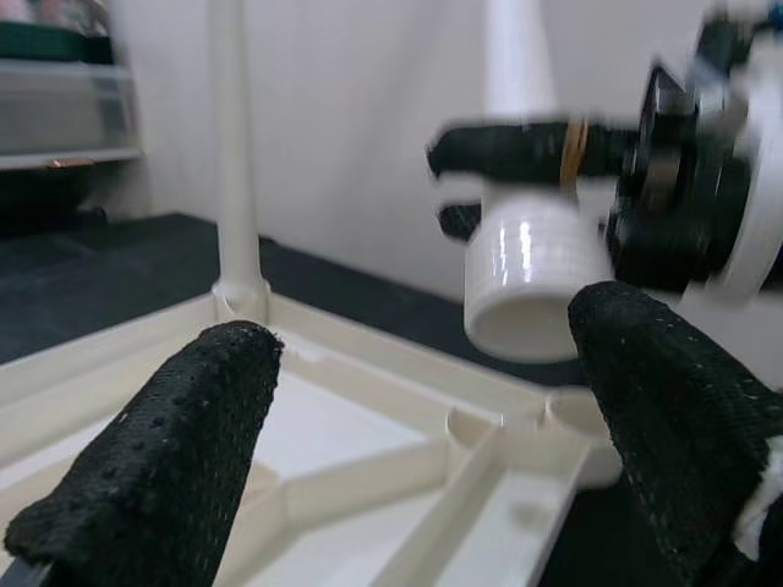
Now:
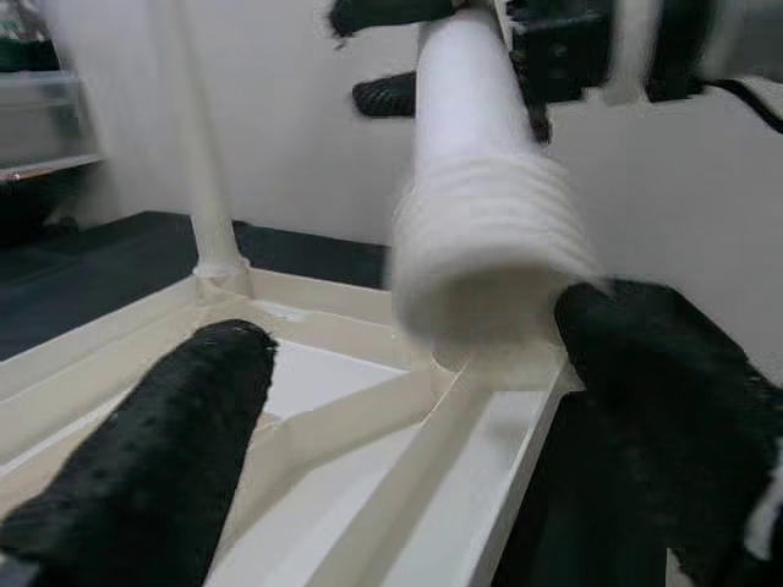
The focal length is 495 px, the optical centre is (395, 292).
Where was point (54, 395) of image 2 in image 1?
[55, 408]
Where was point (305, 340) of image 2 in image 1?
[317, 382]
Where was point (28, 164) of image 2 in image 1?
[69, 151]
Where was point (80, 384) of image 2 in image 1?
[83, 399]
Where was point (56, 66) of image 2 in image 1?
[111, 61]
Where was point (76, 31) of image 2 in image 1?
[137, 31]
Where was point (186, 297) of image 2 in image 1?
[201, 318]
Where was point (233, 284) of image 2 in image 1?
[250, 310]
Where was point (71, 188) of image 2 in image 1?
[107, 179]
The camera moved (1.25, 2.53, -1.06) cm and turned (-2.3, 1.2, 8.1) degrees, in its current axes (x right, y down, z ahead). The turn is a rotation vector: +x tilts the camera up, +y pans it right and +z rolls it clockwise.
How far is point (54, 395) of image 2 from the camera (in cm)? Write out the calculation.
In image 1: (55, 408)
Lens distortion: small
Without the rotation = (55, 408) rotated by (2.3, -1.2, -8.1) degrees = (62, 436)
Disparity in y = 436 − 395 = 41 px
Pixels from centre = 436 − 292 = 144 px
Depth = (focal length × move down − pixels from centre × move ahead) ÷ disparity = (495 × 2.53 − 144 × (-1.06)) ÷ 41 = (1252.35 − (-152.64)) ÷ 41 = 1404.99 ÷ 41 = 34.3 cm
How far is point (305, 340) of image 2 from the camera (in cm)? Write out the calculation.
In image 1: (317, 382)
Lens distortion: small
Without the rotation = (317, 382) rotated by (2.3, -1.2, -8.1) degrees = (319, 373)
Disparity in y = 373 − 340 = 33 px
Pixels from centre = 373 − 292 = 81 px
Depth = (focal length × move down − pixels from centre × move ahead) ÷ disparity = (495 × 2.53 − 81 × (-1.06)) ÷ 33 = (1252.35 − (-85.86)) ÷ 33 = 1338.21 ÷ 33 = 40.6 cm
